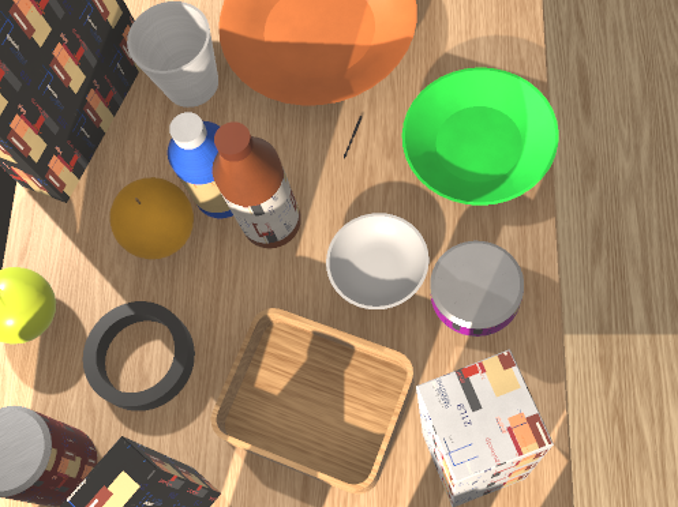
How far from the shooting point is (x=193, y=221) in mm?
844

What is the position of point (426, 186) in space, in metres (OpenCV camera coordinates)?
(0.085, -0.065, 0.839)

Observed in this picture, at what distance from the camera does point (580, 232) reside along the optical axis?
1.650 m

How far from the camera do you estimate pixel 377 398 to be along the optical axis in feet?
2.595

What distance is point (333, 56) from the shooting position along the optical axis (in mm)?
925

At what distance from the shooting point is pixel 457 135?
87.5cm

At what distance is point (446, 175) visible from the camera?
33.79 inches

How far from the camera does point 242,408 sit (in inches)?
31.57

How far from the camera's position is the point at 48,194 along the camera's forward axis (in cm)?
89.8

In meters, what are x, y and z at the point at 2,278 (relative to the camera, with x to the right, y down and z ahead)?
(-0.314, 0.024, 0.807)

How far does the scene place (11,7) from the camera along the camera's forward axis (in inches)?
28.62
